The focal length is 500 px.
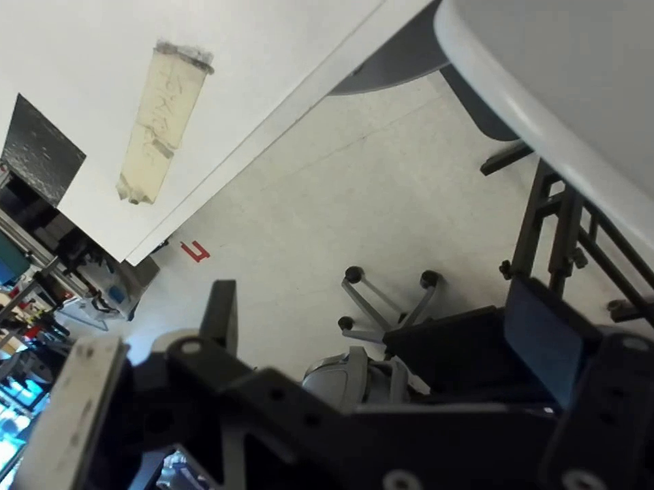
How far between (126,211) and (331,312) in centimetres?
226.4

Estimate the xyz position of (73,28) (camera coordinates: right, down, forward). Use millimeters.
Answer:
(-111, -95, 212)

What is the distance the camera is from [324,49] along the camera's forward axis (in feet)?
0.551

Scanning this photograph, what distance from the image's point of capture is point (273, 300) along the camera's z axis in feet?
8.791

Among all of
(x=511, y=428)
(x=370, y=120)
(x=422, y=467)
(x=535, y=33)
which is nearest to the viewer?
(x=422, y=467)

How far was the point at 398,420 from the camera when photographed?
0.094m

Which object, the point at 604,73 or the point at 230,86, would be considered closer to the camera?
the point at 604,73

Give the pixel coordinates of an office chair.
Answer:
(344,378)

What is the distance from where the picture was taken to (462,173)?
64.90 inches

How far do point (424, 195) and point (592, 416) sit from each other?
5.652 feet

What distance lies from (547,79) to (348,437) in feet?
0.330

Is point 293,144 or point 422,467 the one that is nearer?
point 422,467

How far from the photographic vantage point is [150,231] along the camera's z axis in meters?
0.311

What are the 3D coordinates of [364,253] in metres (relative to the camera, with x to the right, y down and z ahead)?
(0.153, 0.036, 2.123)

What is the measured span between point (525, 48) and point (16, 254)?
202.4cm

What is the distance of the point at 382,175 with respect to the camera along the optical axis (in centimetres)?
179.2

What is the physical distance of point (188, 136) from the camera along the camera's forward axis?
230mm

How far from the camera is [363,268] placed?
2193 millimetres
